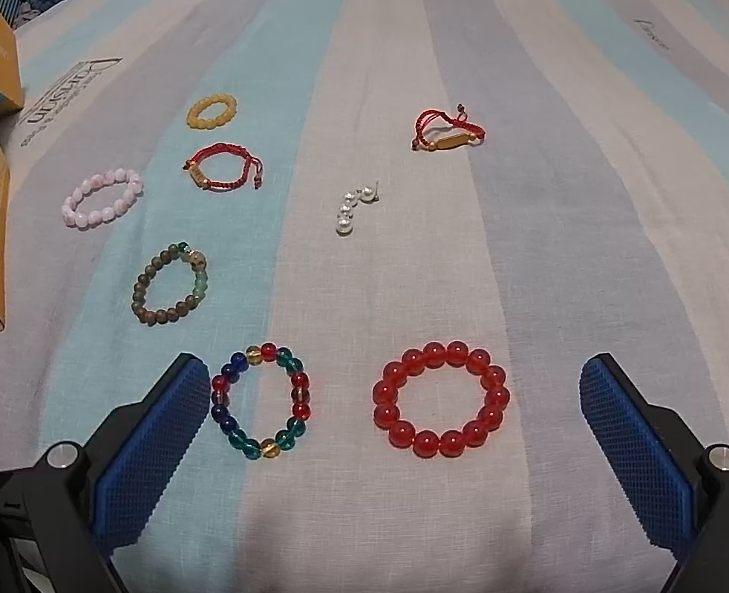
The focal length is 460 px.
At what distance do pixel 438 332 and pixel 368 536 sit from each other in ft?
0.42

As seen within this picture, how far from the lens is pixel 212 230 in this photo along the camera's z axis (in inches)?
12.82

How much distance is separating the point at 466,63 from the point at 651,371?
0.45m

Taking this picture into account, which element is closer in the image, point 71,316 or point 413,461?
point 413,461

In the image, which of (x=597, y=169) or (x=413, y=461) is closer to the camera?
(x=413, y=461)

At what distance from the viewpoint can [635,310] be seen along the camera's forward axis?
0.920 feet

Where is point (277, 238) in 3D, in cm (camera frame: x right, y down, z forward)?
(-6.2, -4.0, 31.9)

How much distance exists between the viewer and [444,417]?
24.4cm

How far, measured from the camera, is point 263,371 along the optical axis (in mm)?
262

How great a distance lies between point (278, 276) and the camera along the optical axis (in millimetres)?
301

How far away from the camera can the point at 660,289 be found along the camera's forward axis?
29.1 centimetres

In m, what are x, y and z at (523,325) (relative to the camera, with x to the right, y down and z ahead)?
(0.100, 0.020, 0.277)

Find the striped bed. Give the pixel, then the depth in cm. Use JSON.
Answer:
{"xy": [537, 61], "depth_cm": 53.9}

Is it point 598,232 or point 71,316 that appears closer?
point 71,316

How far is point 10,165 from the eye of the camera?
1.257 ft

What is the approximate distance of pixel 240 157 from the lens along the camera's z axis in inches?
14.88

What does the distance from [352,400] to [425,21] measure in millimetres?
631

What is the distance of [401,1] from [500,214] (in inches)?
22.88
